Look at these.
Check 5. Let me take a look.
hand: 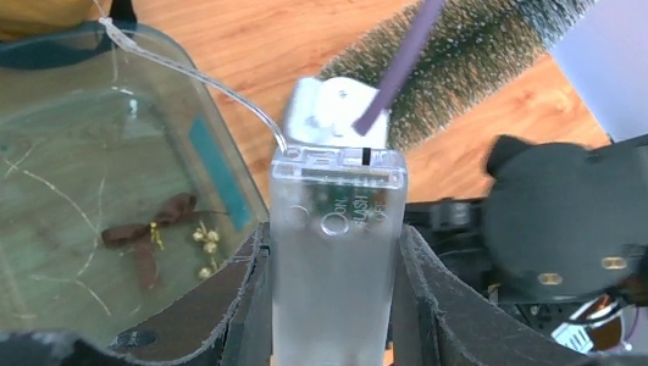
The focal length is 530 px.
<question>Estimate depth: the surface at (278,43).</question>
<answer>~69.0 cm</answer>
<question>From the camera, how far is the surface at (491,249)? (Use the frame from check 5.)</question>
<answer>~19.0 cm</answer>
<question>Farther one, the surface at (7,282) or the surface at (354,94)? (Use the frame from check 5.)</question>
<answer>The surface at (7,282)</answer>
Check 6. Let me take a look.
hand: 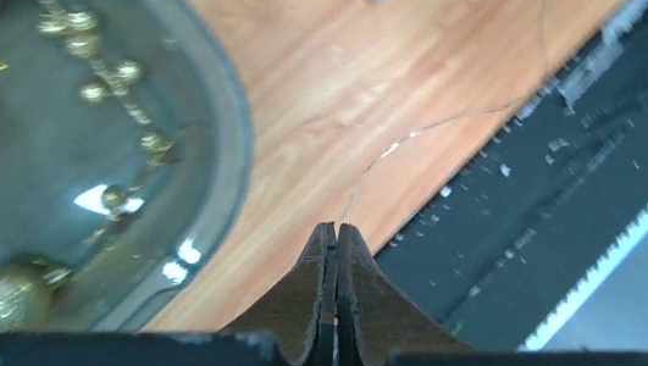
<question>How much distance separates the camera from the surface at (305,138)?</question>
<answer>~32.2 cm</answer>
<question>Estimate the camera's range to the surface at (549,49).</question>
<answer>~34.7 cm</answer>
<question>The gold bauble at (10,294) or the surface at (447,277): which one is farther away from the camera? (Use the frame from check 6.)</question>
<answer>The surface at (447,277)</answer>
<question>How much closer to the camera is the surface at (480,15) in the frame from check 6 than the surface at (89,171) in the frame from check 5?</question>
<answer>21.5 cm</answer>
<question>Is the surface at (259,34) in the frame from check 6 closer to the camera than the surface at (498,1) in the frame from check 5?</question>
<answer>Yes</answer>
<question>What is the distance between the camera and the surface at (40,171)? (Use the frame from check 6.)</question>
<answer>~29.6 cm</answer>
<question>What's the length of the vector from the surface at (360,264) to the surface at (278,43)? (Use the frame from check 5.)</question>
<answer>~59.5 cm</answer>
